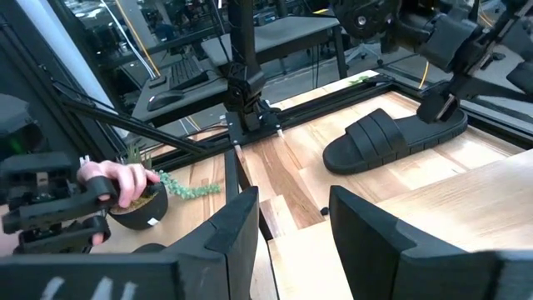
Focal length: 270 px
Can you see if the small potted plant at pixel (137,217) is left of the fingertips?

yep

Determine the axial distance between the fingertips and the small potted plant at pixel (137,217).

298 millimeters

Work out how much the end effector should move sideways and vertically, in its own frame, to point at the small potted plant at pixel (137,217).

left by 243 millimeters, then down by 215 millimeters

